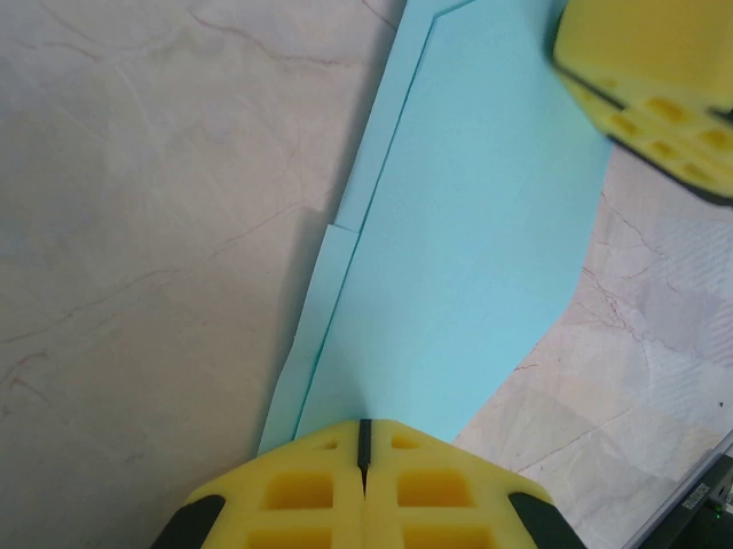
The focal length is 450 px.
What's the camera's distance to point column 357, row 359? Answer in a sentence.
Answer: It's about 88 mm away.
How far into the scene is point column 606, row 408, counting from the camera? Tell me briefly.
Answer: Approximately 183 mm.
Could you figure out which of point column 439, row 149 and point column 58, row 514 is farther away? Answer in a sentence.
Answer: Point column 439, row 149 is the more distant one.
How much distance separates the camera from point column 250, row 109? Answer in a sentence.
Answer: It's 66 mm away.
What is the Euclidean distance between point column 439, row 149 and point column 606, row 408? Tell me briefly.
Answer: Around 150 mm.
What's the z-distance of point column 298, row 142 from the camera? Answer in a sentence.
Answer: It's roughly 72 mm from the lens.
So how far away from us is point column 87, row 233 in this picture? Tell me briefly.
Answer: Around 56 mm.
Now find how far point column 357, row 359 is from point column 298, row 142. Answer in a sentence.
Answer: I'd say 42 mm.
